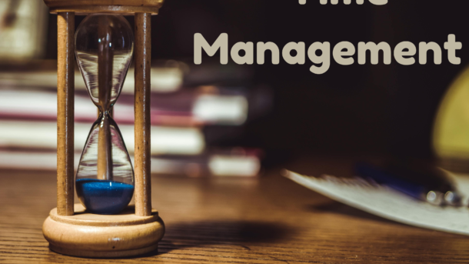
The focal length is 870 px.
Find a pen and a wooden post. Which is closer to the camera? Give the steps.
Pen: at (414, 182), depth ≈ 58.6 cm
Wooden post: at (65, 114), depth ≈ 45.5 cm
Comparison: 45.5 < 58.6
Closer: wooden post
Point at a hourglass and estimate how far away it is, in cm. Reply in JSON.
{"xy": [105, 138], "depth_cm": 47.2}
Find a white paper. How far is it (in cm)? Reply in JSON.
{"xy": [422, 209], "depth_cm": 55.4}
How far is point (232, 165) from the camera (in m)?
0.690
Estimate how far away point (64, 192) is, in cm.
45.0
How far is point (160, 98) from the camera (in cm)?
68.6
